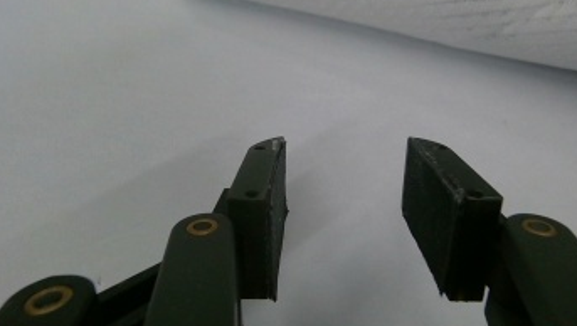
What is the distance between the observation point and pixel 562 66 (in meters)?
0.163

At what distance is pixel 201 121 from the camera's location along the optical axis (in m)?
0.141

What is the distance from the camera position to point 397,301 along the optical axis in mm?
125

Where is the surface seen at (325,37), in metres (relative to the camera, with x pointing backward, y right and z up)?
(-0.163, 0.017, 0.056)

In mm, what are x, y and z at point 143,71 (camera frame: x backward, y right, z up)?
(-146, -57, 36)

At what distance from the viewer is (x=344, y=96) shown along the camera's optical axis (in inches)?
6.02

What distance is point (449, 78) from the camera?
16.3cm

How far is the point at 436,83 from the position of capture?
0.161m

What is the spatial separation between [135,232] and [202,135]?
0.041 meters

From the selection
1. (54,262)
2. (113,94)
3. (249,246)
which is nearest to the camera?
(249,246)

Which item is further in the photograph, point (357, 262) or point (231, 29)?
point (231, 29)

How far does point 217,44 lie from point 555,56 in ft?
0.489

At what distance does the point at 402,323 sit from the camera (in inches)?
4.82

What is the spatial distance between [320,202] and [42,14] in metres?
0.133

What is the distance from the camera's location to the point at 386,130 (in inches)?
5.87

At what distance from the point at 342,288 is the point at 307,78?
85 millimetres

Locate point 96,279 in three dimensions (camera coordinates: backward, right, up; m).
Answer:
(-0.117, -0.060, -0.036)

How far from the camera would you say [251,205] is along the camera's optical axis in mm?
72

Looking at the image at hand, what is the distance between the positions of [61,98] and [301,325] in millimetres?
118

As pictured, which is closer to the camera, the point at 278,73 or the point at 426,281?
the point at 426,281

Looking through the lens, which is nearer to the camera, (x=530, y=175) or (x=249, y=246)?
(x=249, y=246)

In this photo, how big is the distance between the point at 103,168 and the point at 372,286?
4.03 inches

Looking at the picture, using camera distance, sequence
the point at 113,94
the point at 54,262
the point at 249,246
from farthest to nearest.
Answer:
the point at 113,94
the point at 54,262
the point at 249,246
